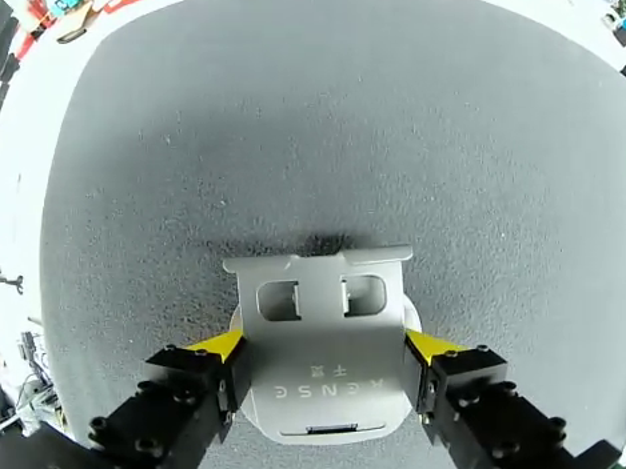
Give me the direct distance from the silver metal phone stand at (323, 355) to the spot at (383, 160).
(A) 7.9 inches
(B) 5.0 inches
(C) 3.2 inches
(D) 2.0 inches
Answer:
C
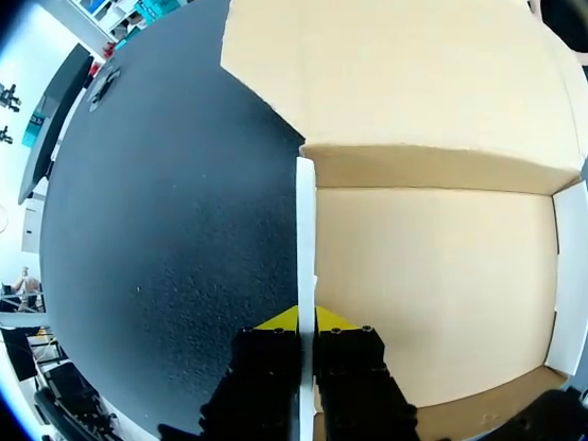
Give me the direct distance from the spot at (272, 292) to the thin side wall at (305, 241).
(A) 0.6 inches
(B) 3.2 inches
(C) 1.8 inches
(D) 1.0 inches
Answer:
C
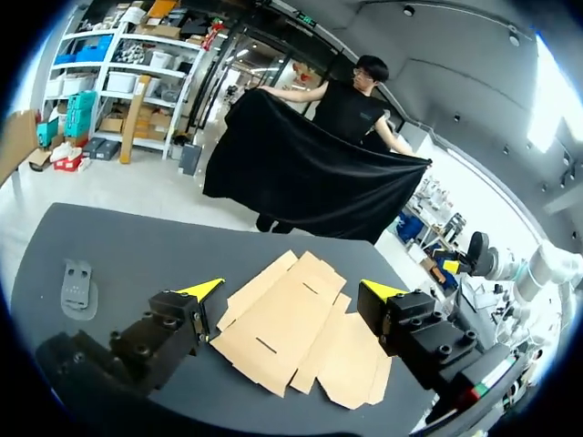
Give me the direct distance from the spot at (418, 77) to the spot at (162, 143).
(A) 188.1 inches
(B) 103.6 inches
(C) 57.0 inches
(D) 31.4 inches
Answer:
A
